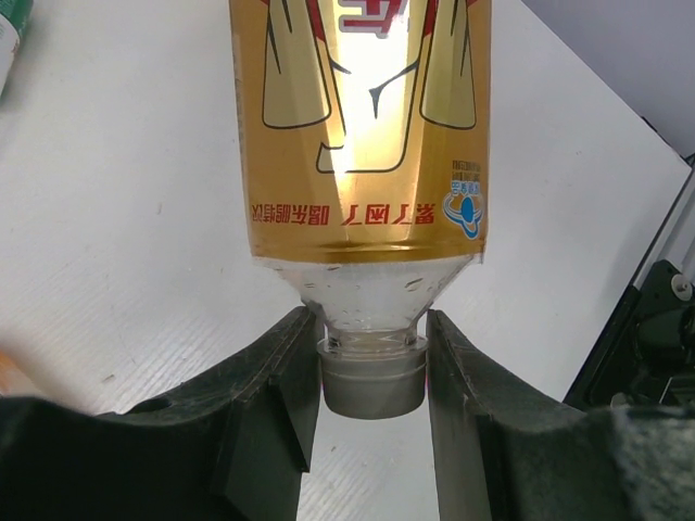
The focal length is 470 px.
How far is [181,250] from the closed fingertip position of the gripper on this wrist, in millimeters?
271

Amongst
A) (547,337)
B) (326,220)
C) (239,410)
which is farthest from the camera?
(547,337)

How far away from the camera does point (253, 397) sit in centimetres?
7.9

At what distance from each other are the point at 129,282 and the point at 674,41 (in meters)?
0.635

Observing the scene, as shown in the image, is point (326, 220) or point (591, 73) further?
point (591, 73)

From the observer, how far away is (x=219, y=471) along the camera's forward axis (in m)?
0.062

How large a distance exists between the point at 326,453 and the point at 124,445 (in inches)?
13.51

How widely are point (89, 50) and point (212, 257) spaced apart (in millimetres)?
205

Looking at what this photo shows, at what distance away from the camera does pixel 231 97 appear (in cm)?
42.9

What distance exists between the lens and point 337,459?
1.191ft

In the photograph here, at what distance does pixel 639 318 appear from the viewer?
1.491 feet

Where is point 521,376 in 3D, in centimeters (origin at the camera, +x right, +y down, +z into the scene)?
(16.1, 10.7, 42.0)

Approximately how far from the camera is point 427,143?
0.322ft

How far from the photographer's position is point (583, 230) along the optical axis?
48.6cm

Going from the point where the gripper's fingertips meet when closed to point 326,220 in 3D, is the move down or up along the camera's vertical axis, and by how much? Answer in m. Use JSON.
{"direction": "up", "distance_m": 0.027}

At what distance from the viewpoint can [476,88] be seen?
4.02 inches

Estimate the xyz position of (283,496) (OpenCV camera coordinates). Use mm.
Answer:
(-13, 48, 96)

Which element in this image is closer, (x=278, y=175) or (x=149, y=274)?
(x=278, y=175)

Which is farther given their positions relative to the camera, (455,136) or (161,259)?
(161,259)

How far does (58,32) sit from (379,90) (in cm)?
42.6

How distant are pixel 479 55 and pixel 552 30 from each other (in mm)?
563

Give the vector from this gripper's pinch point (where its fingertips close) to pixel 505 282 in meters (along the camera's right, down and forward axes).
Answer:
(0.145, 0.003, 0.295)

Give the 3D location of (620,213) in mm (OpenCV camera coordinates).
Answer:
(309, -54, 506)

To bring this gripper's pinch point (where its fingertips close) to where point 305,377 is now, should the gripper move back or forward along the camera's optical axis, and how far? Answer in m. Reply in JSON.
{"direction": "back", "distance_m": 0.034}

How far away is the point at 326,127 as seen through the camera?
0.096 meters

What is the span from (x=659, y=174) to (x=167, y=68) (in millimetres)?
551

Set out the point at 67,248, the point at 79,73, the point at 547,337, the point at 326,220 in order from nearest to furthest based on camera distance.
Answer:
the point at 326,220
the point at 67,248
the point at 79,73
the point at 547,337
